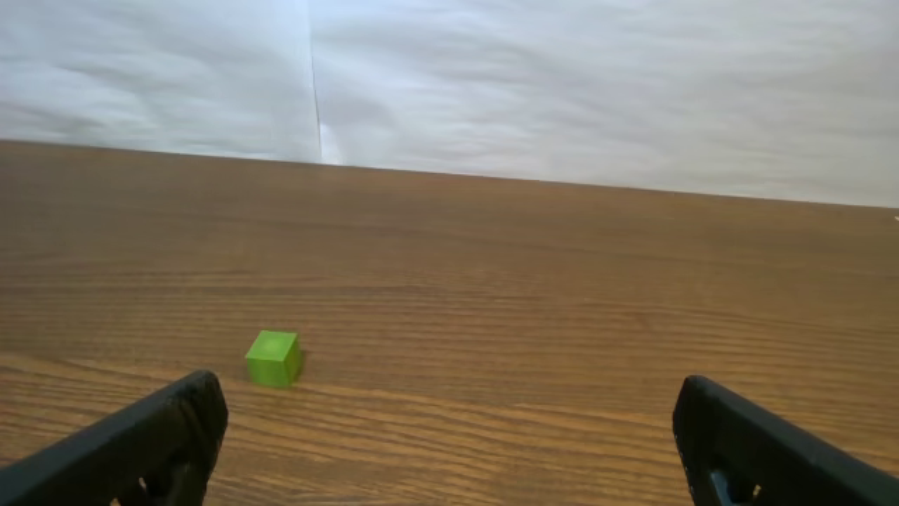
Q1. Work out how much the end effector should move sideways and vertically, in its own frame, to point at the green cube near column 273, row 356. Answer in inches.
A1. 4.6 in left, then 5.0 in down

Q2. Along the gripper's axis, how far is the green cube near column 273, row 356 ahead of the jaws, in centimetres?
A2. around 16.0 cm

